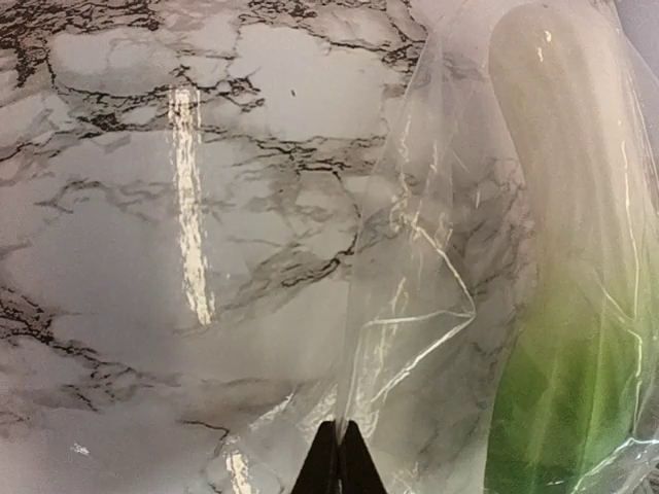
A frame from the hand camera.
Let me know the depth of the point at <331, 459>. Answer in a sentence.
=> The point at <331, 459> appears at a camera distance of 7.1 cm.
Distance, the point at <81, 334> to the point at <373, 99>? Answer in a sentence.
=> The distance separating the point at <81, 334> and the point at <373, 99> is roughly 12.2 cm.
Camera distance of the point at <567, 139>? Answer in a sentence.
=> From where the picture was taken, the point at <567, 139> is about 18.8 cm away.
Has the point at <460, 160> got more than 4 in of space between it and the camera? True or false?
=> true
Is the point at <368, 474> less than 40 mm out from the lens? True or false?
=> false
